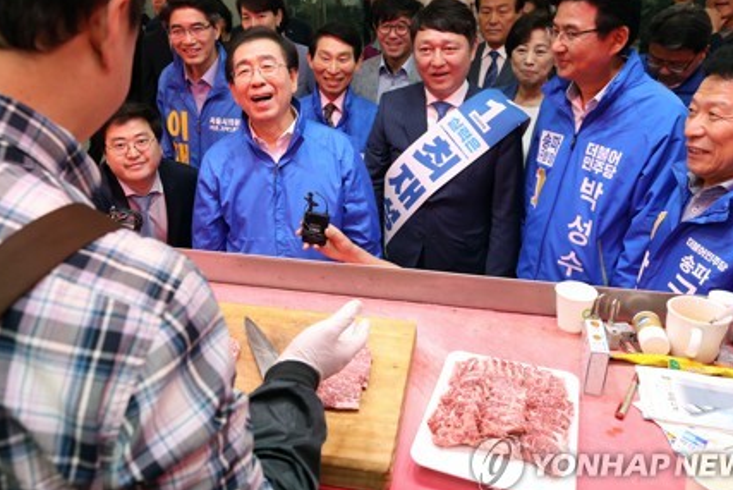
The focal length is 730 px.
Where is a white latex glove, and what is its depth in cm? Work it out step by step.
Position in the image: (330, 341)
Edge pixels: (278, 360), (366, 320)
Size in the image = √((366 − 278)² + (360 − 320)²) = 97 px
Physical size ≈ 15.7 cm
Depth = focal length × physical size ÷ size in the image = 730 × 15.7 ÷ 97 = 118.2 cm
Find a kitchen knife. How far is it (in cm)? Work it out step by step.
Position in the image: (260, 348)
Edge pixels: (248, 317), (268, 368)
Size in the image = √((268 − 248)² + (368 − 317)²) = 55 px
Physical size ≈ 10.3 cm
Depth = focal length × physical size ÷ size in the image = 730 × 10.3 ÷ 55 = 136.7 cm
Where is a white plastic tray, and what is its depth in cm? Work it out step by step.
Position in the image: (490, 463)
Edge pixels: (421, 425), (575, 480)
Size in the image = √((575 − 421)² + (480 − 425)²) = 164 px
Physical size ≈ 24.7 cm
Depth = focal length × physical size ÷ size in the image = 730 × 24.7 ÷ 164 = 109.9 cm
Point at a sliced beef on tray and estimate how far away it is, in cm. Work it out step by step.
Position in the image: (503, 408)
Edge pixels: (440, 403), (572, 413)
Size in the image = √((572 − 440)² + (413 − 403)²) = 132 px
Physical size ≈ 21.8 cm
Depth = focal length × physical size ÷ size in the image = 730 × 21.8 ÷ 132 = 120.6 cm
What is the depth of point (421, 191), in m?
2.155
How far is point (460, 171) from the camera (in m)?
2.101
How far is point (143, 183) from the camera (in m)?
2.119
